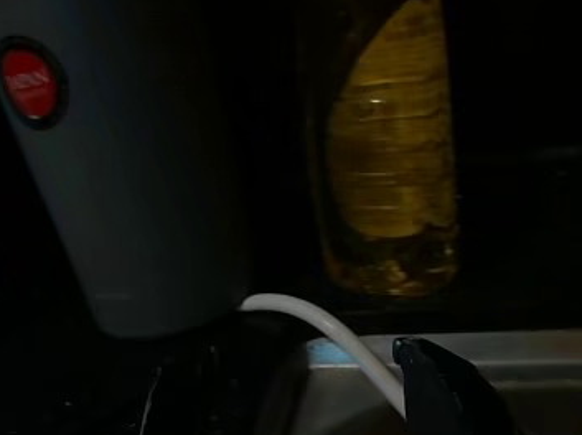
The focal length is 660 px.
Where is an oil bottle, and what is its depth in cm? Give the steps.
Position in the image: (373, 68)
Endpoints: (303, 90), (448, 80)
Span in pixels = sqrt((448 - 303)^2 + (90 - 80)^2) = 145 px
Real span ≈ 7.8 cm
Depth = focal length * real span / span in pixels = 660 * 7.8 / 145 = 35.5 cm
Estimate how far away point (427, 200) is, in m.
0.367
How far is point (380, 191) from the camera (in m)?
0.375
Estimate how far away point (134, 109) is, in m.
0.331
